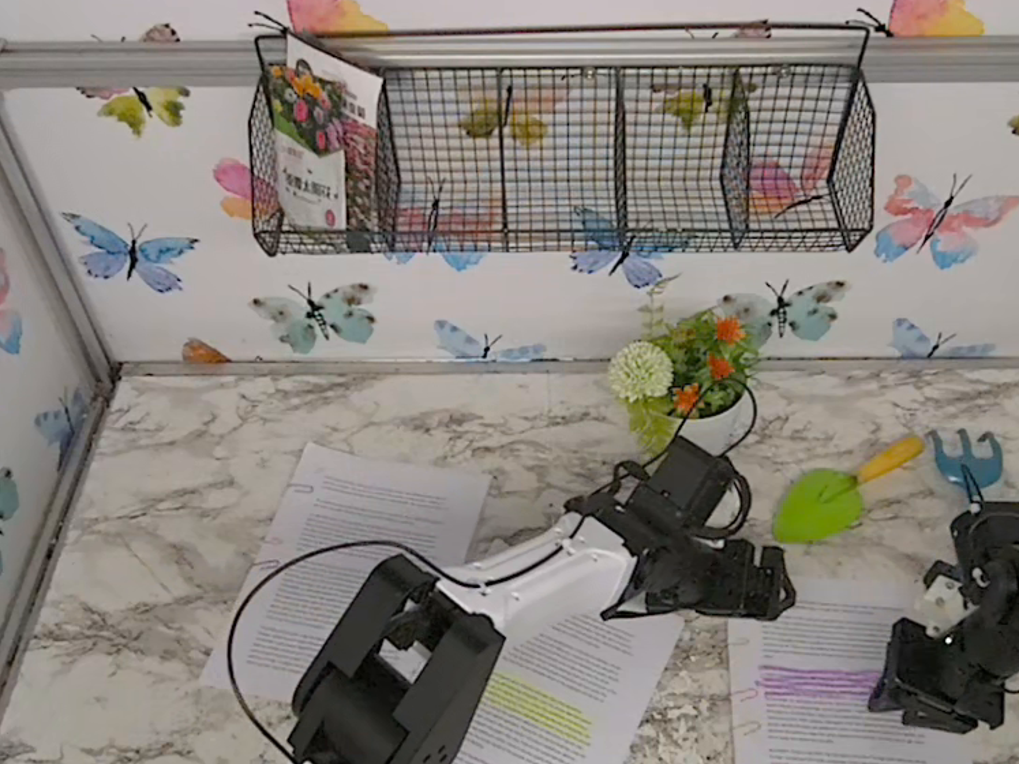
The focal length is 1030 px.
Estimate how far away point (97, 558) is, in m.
1.07
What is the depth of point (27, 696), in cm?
97.7
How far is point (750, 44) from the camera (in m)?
0.96
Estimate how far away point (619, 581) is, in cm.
74.8
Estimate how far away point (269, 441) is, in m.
1.16
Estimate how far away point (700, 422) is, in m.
1.03
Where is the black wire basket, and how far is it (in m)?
(684, 135), 1.008 m
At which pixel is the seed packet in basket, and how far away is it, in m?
(318, 105), 0.896 m
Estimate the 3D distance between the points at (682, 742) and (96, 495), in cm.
67.8
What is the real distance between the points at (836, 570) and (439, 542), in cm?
41.0
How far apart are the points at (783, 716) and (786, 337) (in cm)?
49.8
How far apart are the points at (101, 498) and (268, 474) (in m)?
0.18
